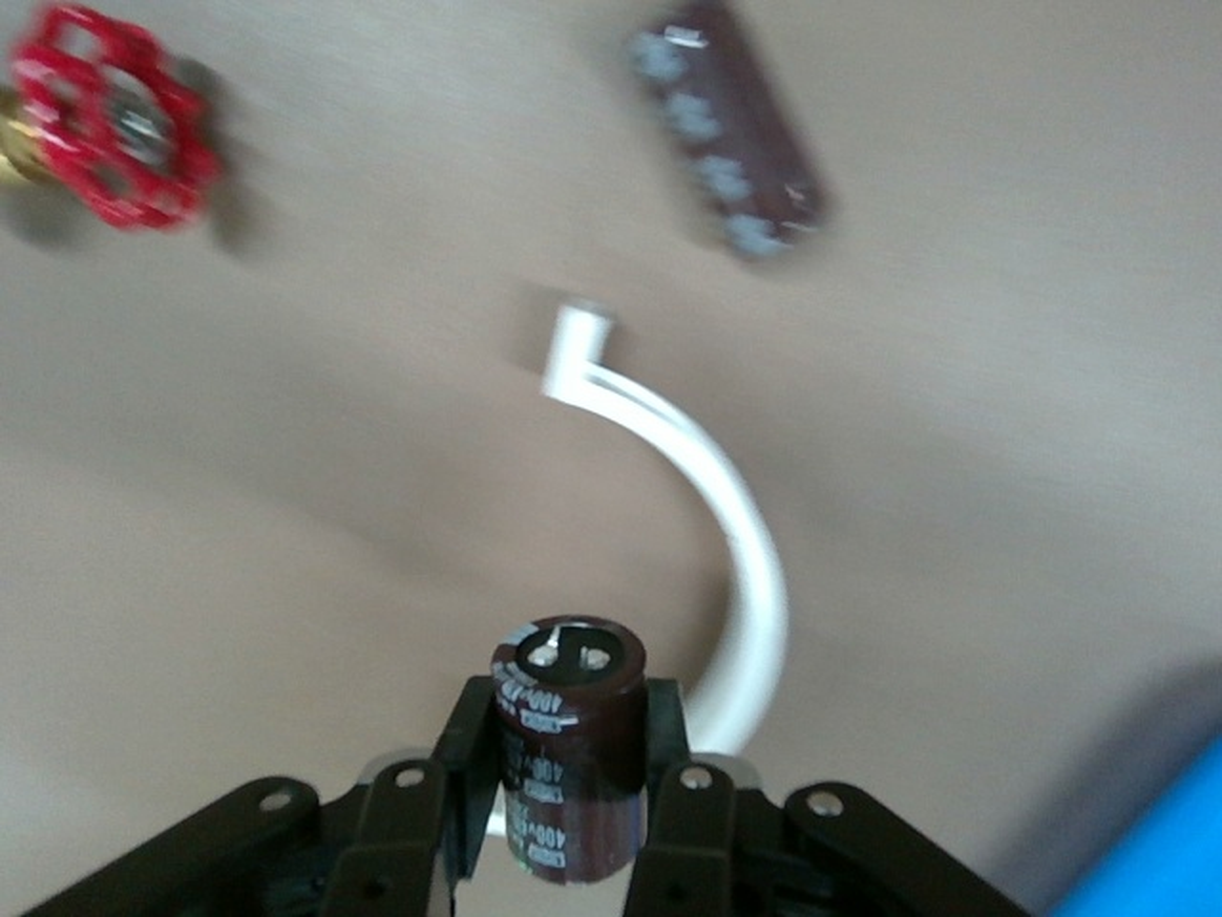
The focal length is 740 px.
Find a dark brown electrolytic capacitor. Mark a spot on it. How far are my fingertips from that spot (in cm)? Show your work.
Where the fingertips would meet: pixel (570, 746), depth ≈ 16.4 cm
Dark brown electrolytic capacitor: pixel (697, 65), depth ≈ 17.8 cm
Forward = object depth - fingertip depth = 17.8 - 16.4 = 1.4 cm
Right of the fingertips ≈ 3.0 cm
Down from the fingertips ≈ -15.9 cm
Distance = √(forward² + right² + down²) = √(1.4² + 3.0² + (-15.9)²) = 16.2 cm
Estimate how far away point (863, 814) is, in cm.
10.7
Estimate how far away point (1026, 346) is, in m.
0.224
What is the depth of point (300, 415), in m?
0.234
